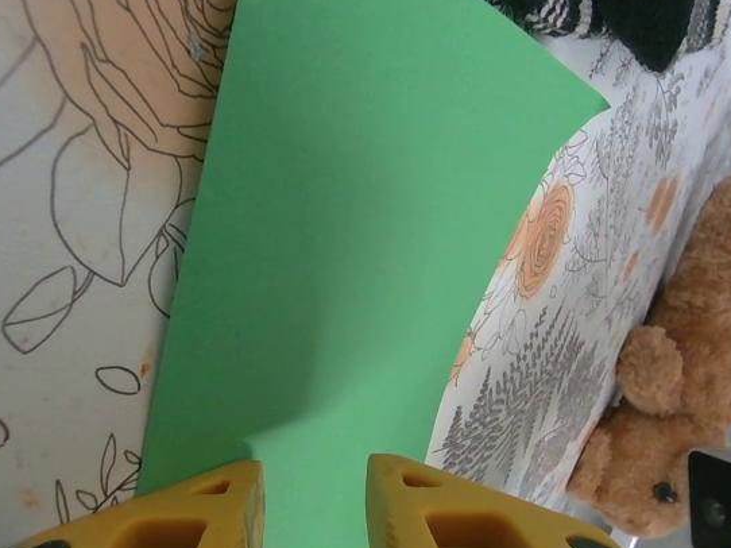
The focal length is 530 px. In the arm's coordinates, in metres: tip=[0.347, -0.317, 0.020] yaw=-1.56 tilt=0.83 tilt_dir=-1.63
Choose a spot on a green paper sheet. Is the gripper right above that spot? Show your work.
Green paper sheet: pixel (393, 120)
Spot straight below the gripper: (280, 459)
Error right in the image ≈ 0.027 m
Error up in the image ≈ 0.058 m
Image right, in the arm's axes = (cos(yaw), sin(yaw)) = (cos(-1.56), sin(-1.56)) = (0.011, -1.000)
Image up, in the arm's axes = (-sin(yaw), cos(yaw)) = (1.000, 0.011)
Move = error right · image right + error up · image up = 0.027 · (0.011, -1.000) + 0.058 · (1.000, 0.011) = (0.058, -0.026) m
Goal = tip + move = (0.347, -0.317) + (0.058, -0.026) = (0.405, -0.343) m
Distance to move = √(0.058² + (-0.026)²) = 0.064 m
Lined up (within 0.02 m)? 0.064 ≥ 0.02, so no
